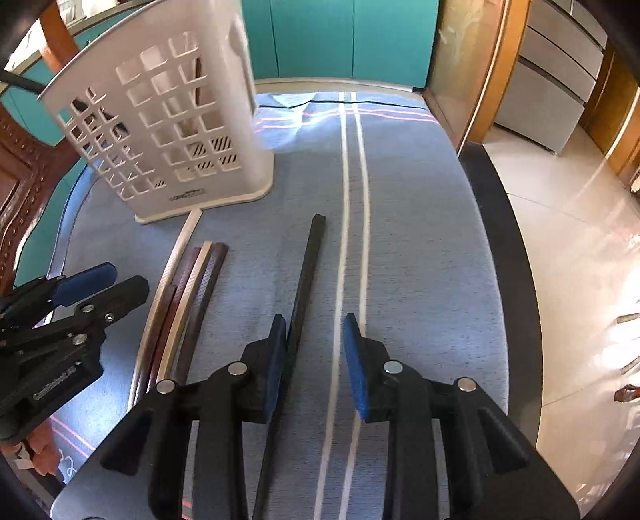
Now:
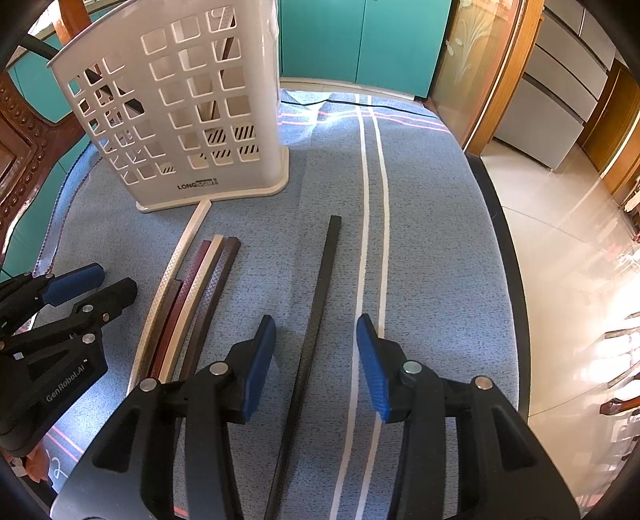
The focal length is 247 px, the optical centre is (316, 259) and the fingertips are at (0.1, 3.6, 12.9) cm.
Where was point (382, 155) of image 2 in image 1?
[363, 152]
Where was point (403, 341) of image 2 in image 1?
[384, 336]
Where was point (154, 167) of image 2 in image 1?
[146, 182]
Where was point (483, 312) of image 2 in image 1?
[468, 304]
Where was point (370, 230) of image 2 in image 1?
[350, 227]
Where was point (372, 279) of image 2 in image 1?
[352, 275]
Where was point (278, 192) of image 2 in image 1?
[262, 197]
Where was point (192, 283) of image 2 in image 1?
[185, 287]
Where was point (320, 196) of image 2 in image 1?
[303, 197]
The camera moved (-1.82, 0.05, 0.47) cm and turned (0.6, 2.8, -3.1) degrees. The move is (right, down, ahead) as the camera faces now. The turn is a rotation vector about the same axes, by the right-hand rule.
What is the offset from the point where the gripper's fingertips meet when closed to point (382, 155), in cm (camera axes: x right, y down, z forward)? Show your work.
Same point in image 1: (363, 152)
Lens distortion: small
With the camera's turn undone = (363, 152) rotated by (-0.6, -2.8, 3.1) degrees = (356, 158)
Shift in x = 356 - 382 = -26 px
Pixels from centre = 356 - 316 = 40 px
Depth = (focal length * move right - pixels from centre * move ahead) / shift = (247 * (-1.82) - 40 * 0.47) / (-26) = (-449.54 - 18.8) / (-26) = -468.34 / (-26) = 18.0 cm
Right of the camera: about 5.2 cm
Down from the camera: about -8.3 cm
Offset = (right, down, depth) - fingertips = (5.2, -8.3, 18.0) - (0.1, 3.6, 12.9) = (5.1, -11.9, 5.1) cm
If I closed now, would that point be between the fingertips? no
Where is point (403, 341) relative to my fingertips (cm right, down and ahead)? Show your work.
Same point in image 1: (384, 336)
Lens distortion: too large to triangulate
Estimated depth: about 11.8 cm
Right of the camera: about 4.5 cm
Down from the camera: about 4.3 cm
Offset = (right, down, depth) - fingertips = (4.5, 4.3, 11.8) - (0.1, 3.6, 12.9) = (4.4, 0.7, -1.1) cm
If I closed now, would that point be between the fingertips? maybe
